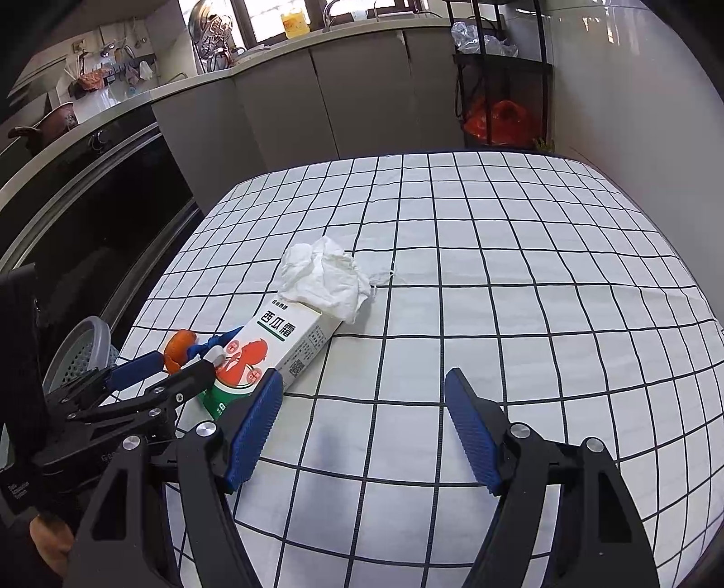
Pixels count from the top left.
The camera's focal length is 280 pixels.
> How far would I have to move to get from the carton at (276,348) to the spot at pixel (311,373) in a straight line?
~3.1 centimeters
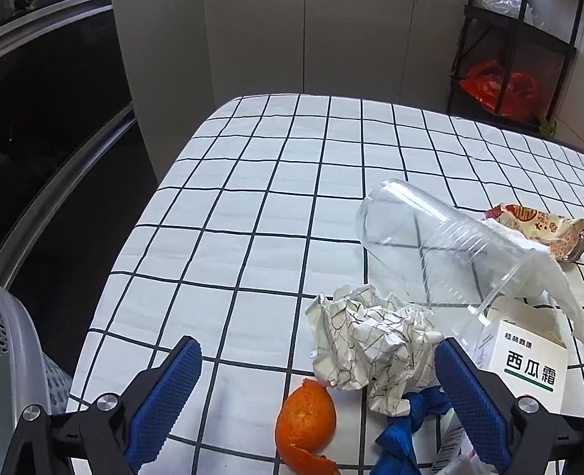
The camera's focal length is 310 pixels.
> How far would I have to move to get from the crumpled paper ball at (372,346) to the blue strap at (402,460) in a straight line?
~5.5 centimeters
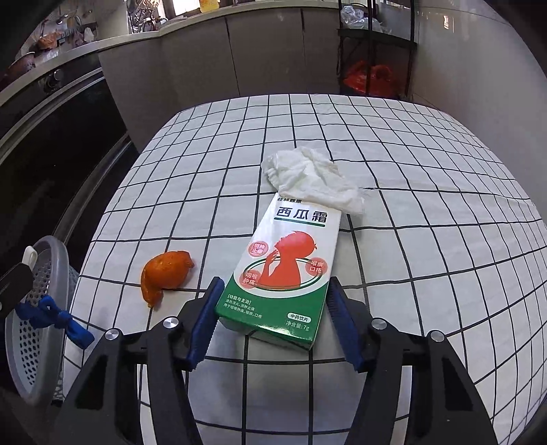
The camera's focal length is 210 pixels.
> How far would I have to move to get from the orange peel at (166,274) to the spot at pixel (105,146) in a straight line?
~66.2 centimeters
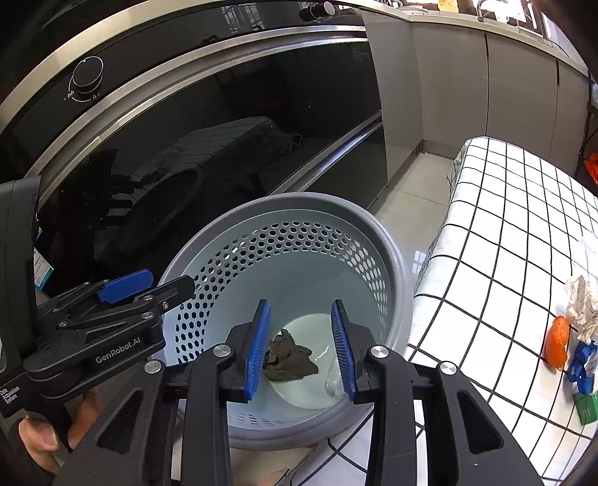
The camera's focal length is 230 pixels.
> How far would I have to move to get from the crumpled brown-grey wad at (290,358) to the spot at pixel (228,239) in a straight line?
~23.1 centimeters
